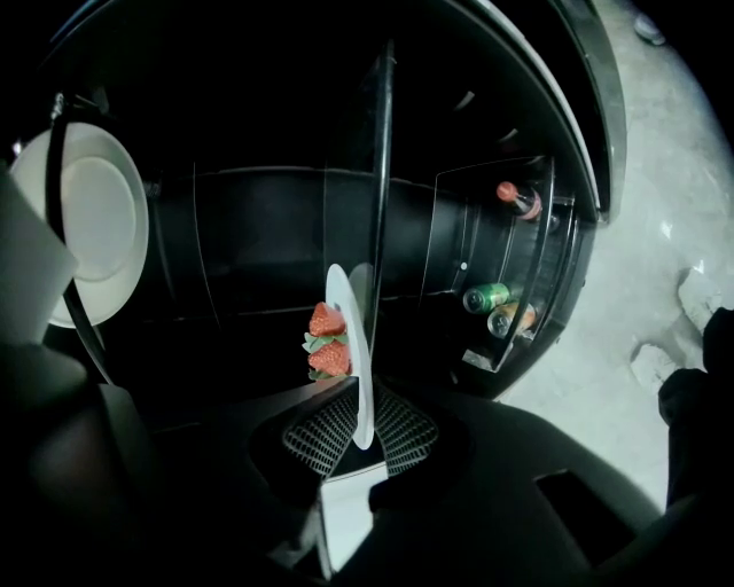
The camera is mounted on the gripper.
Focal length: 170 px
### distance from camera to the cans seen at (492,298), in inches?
About 13.2 inches.

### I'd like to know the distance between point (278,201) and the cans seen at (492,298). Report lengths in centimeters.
About 47.2 centimeters.

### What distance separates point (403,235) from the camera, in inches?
About 15.1 inches.

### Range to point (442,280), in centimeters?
About 48.8 centimeters.

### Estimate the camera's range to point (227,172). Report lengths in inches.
About 8.3 inches.

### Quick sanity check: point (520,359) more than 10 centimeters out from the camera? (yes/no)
Yes.

